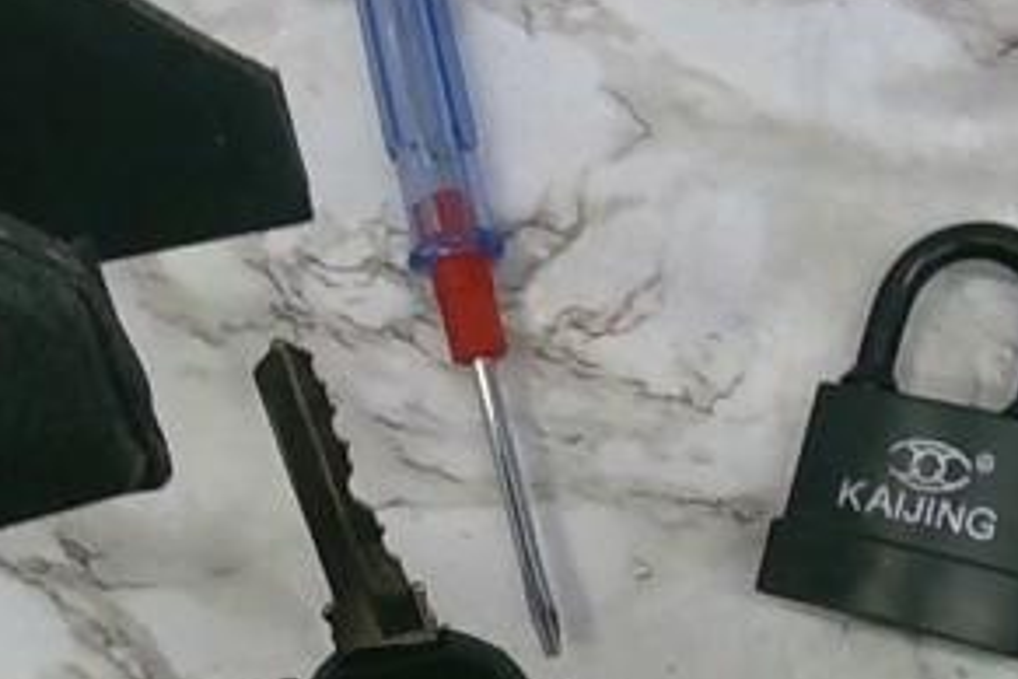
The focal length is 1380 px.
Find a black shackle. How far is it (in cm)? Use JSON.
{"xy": [995, 243], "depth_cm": 28.7}
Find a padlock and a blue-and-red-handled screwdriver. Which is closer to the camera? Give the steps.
Padlock: at (918, 523), depth ≈ 27.7 cm
Blue-and-red-handled screwdriver: at (428, 117), depth ≈ 33.1 cm
Comparison: 27.7 < 33.1
Answer: padlock
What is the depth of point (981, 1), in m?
0.303
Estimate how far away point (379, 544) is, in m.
0.137
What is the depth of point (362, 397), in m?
0.354
